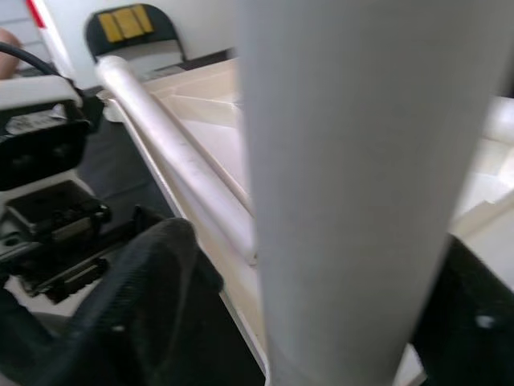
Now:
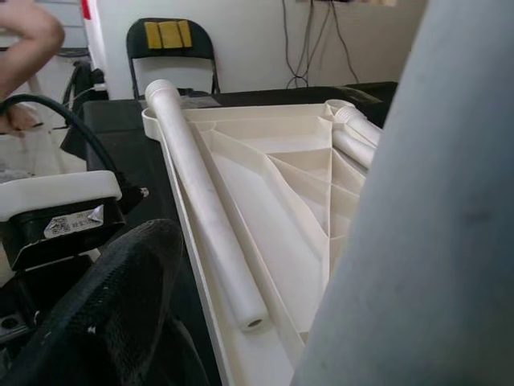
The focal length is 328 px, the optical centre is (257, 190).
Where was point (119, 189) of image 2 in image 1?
[76, 94]
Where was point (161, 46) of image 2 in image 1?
[122, 36]
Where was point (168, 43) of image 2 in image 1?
[127, 32]
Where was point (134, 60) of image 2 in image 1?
[98, 58]
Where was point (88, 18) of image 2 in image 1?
[44, 27]
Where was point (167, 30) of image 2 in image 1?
[123, 18]
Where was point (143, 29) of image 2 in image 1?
[98, 22]
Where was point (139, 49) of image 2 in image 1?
[100, 45]
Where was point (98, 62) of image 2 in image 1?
[65, 70]
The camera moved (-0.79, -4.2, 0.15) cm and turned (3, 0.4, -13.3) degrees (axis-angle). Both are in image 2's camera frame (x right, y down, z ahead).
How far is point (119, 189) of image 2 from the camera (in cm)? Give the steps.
Same point in image 1: (76, 94)
Lens distortion: small
With the camera's turn undone = (76, 94) rotated by (-3, -0.4, 13.3) degrees = (101, 73)
Shift in y = 73 - 189 = -116 px
Pixels from centre = 73 - 190 = -117 px
Depth = (focal length · move down - pixels from centre · move ahead) / shift = (328 · (-4.2) - (-117) · 0.15) / (-116) = (-1377.6 - (-17.55)) / (-116) = -1360.05 / (-116) = 11.7 cm
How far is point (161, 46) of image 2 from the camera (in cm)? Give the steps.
Same point in image 1: (122, 36)
Lens distortion: small
With the camera's turn undone = (122, 36) rotated by (-3, -0.4, 13.3) degrees = (159, 30)
Shift in y = 30 - 46 = -16 px
Pixels from centre = 30 - 190 = -160 px
Depth = (focal length · move down - pixels from centre · move ahead) / shift = (328 · (-4.2) - (-160) · 0.15) / (-16) = (-1377.6 - (-24)) / (-16) = -1353.6 / (-16) = 84.6 cm
